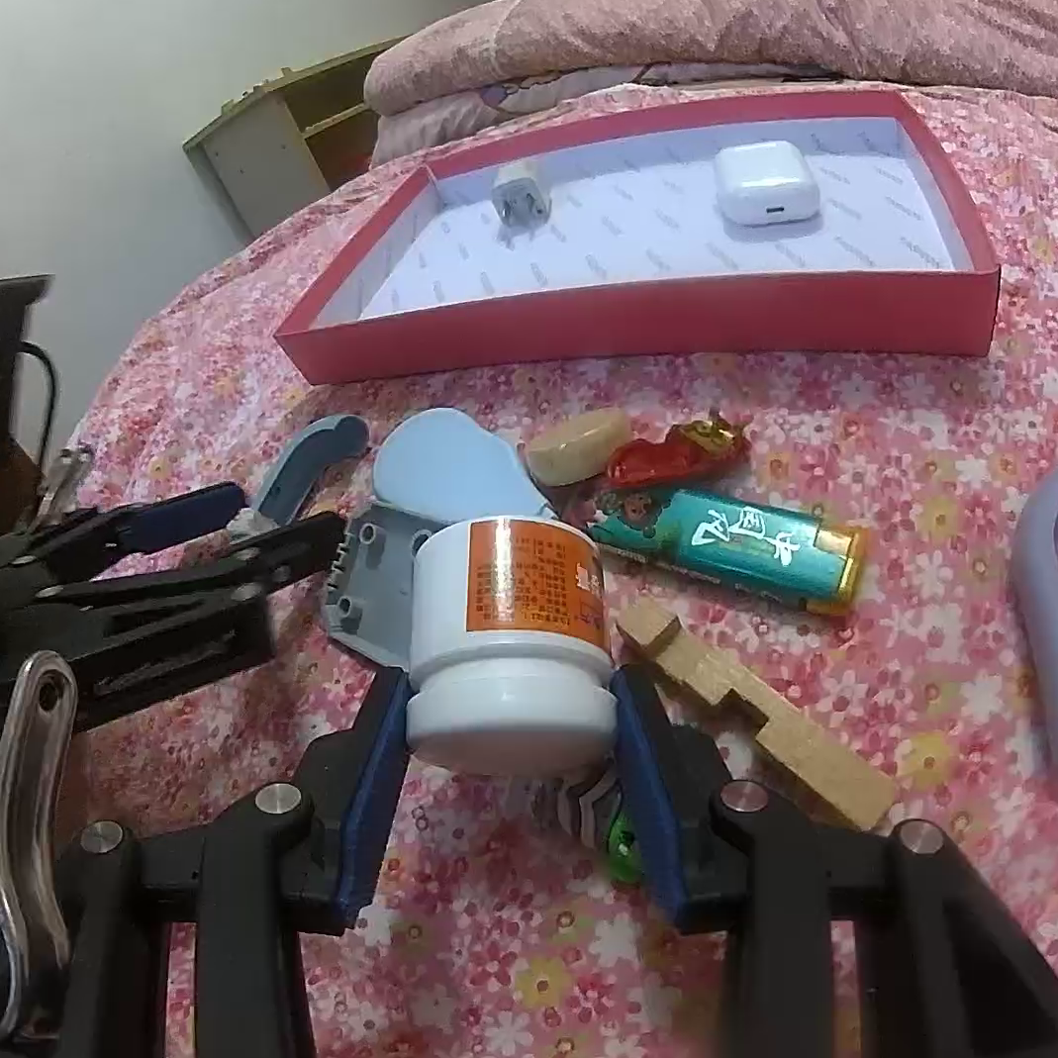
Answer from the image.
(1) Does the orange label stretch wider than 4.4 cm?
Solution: no
